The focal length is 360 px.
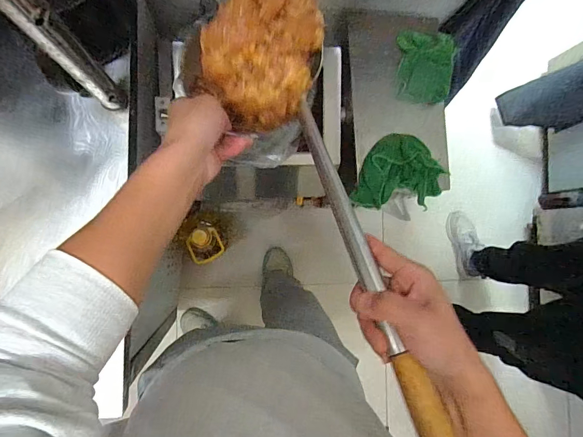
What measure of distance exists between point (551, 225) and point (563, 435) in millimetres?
1019

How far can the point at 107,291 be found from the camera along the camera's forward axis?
27.5 centimetres

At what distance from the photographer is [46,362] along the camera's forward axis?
0.776 ft

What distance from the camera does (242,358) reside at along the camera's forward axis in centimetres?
39.9

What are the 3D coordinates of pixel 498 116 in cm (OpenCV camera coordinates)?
(90.2, -44.6, 157.6)

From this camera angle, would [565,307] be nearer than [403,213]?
Yes

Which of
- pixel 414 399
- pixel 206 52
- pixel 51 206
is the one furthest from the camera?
pixel 51 206

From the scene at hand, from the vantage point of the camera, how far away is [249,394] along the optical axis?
1.077ft

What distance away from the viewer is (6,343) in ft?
0.752

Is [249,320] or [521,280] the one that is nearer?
[521,280]

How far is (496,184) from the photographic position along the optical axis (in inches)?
65.63

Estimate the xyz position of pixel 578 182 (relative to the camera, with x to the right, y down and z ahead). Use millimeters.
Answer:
(1145, -143, 1441)

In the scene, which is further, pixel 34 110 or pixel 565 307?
pixel 565 307

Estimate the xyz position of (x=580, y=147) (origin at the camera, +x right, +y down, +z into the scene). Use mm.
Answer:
(1125, -277, 1408)

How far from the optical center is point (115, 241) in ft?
0.952

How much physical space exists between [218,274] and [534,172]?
1429 mm

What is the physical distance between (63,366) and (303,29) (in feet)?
1.243

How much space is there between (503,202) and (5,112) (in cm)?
179.0

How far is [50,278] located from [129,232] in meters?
0.063

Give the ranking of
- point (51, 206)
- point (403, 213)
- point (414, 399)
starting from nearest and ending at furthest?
point (414, 399) < point (51, 206) < point (403, 213)

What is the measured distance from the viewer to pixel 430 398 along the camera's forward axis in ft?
0.957

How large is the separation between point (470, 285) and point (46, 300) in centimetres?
161.2

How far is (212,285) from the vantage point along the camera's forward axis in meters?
1.386
